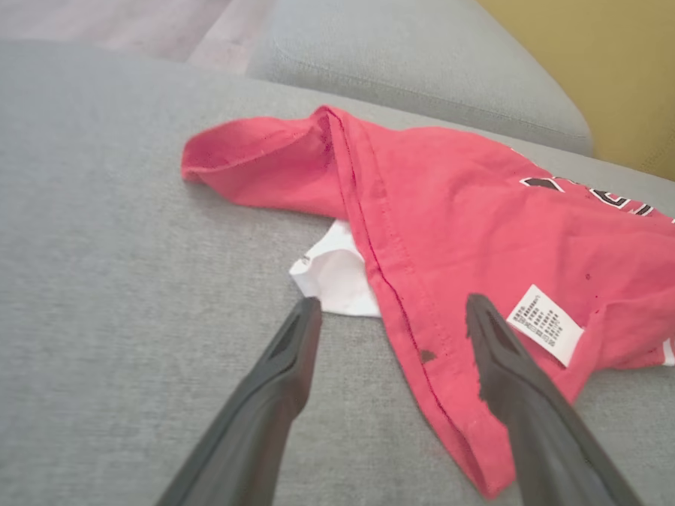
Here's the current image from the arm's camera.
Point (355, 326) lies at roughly 16.5 cm from the camera.
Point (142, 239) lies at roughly 18.1 cm from the camera.
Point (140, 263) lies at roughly 17.1 cm from the camera.
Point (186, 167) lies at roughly 20.7 cm from the camera.
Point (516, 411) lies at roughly 6.8 cm from the camera.
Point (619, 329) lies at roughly 15.5 cm from the camera.
